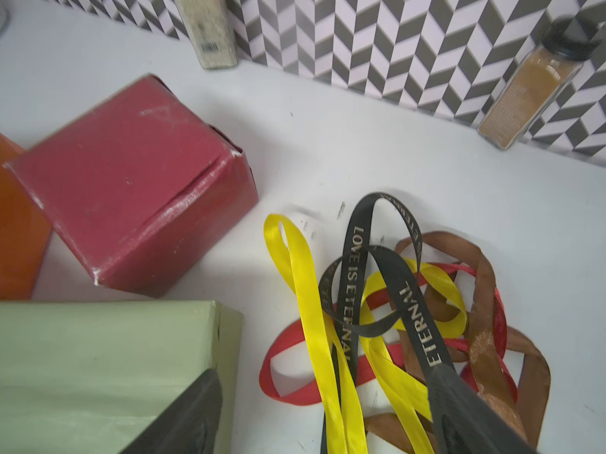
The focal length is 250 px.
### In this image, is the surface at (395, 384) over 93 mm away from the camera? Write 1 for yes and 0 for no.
1

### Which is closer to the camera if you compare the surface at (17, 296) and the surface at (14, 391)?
The surface at (14, 391).

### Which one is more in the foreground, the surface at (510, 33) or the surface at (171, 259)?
The surface at (171, 259).

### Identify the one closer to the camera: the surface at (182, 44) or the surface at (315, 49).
The surface at (315, 49).

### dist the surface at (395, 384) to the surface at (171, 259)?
About 213 mm.

